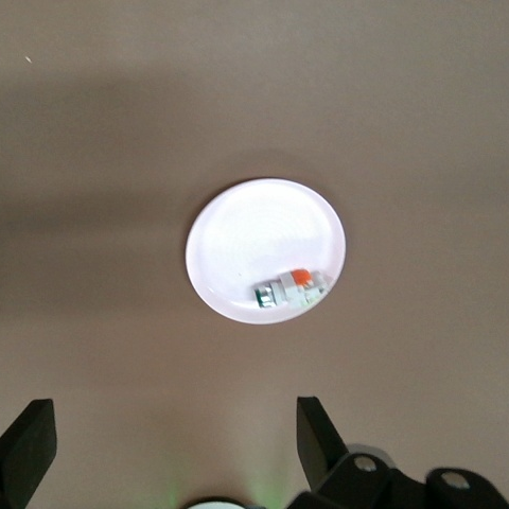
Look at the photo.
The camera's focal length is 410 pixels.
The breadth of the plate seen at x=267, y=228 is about 188 millimeters.
